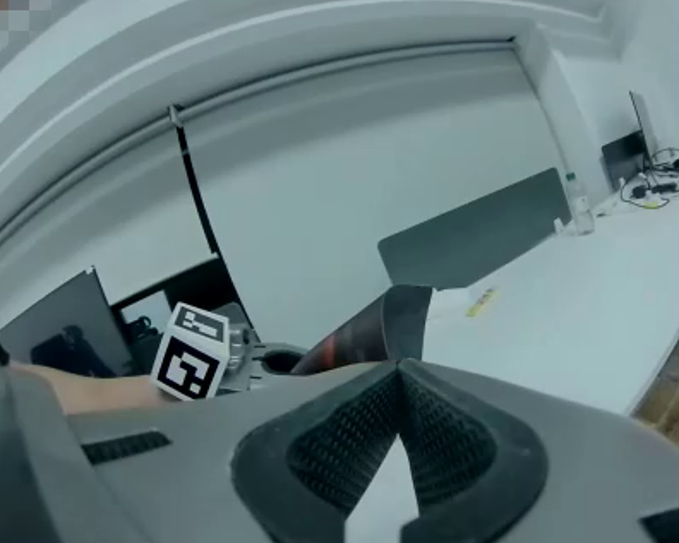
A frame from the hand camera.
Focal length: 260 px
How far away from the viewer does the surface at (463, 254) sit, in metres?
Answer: That's 0.747 m.
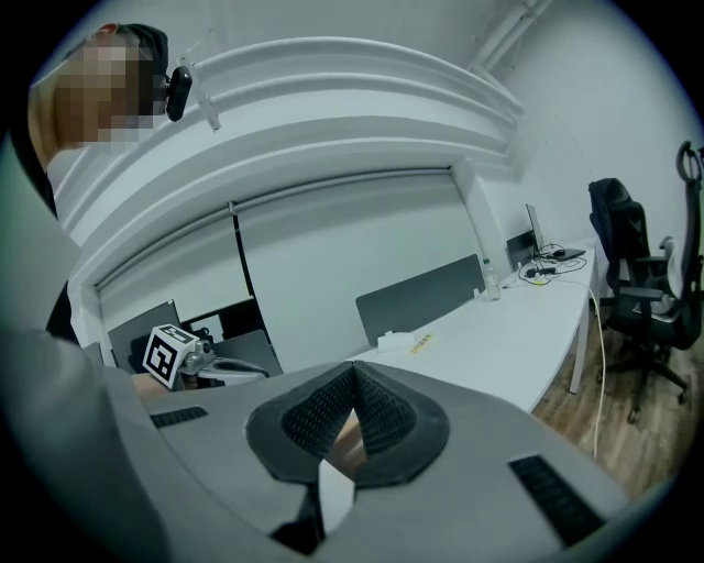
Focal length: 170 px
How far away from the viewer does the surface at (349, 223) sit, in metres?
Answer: That's 1.030 m.
